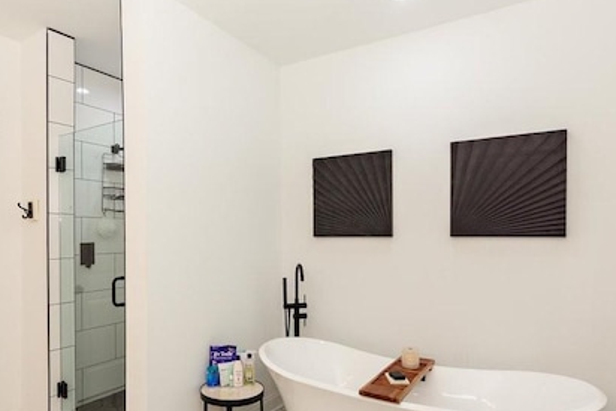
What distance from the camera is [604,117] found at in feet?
8.26

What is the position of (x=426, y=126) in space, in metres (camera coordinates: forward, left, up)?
(2.92, -0.73, 0.49)

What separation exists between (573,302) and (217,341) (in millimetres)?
2015

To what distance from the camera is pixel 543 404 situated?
227 centimetres

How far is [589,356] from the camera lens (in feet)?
8.04

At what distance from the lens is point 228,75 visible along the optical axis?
290 cm

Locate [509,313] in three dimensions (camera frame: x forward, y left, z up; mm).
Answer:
(2627, -1139, -627)

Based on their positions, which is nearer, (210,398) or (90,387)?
(210,398)

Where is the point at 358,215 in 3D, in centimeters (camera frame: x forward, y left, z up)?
(307, -33, -8)

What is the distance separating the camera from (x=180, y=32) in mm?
2500

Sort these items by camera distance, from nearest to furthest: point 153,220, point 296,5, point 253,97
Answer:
point 153,220, point 296,5, point 253,97

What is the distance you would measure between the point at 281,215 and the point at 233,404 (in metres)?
1.53

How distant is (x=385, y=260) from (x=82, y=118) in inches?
93.1

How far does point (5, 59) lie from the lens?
2.78 metres

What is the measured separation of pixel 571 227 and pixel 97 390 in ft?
10.2

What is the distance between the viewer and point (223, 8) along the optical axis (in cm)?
262

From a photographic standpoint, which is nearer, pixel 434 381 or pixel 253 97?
pixel 434 381

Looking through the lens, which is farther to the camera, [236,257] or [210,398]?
[236,257]

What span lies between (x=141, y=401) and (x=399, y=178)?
2.06 meters

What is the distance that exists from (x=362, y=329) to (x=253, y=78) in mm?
1925

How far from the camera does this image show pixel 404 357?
2.45 m

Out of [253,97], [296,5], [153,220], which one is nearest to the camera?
[153,220]

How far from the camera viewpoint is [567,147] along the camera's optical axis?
2.57 meters
